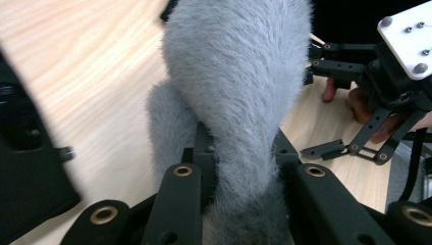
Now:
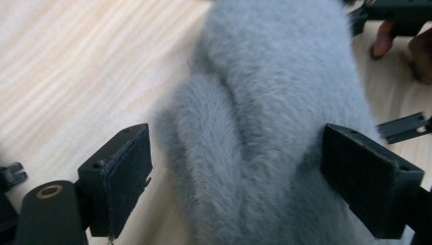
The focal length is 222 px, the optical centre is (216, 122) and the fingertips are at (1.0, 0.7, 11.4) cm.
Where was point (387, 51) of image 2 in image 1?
[333, 97]
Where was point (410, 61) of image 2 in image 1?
[351, 106]
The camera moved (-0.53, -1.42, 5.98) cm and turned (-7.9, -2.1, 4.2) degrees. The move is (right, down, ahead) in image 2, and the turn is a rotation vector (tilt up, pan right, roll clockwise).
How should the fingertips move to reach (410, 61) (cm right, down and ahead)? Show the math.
In image 1: (351, 106)
Lens distortion: small
Without the rotation = (351, 106) rotated by (7.9, 2.1, -4.2) degrees = (363, 63)
Shift in x = 363 - 410 = -47 px
Pixels from centre = 363 - 216 = 147 px
Depth = (focal length * move right - pixels from centre * move ahead) / shift = (222 * (-0.53) - 147 * 5.98) / (-47) = (-117.66 - 879.06) / (-47) = -996.72 / (-47) = 21.2 cm
Right of the camera ~ 18.7 cm
Down from the camera ~ -5.9 cm
From the fingertips = (right, down, depth) - fingertips = (18.7, -5.9, 21.2) - (1.0, 0.7, 11.4) = (17.7, -6.6, 9.8) cm
If I closed now, would that point be between the fingertips? no
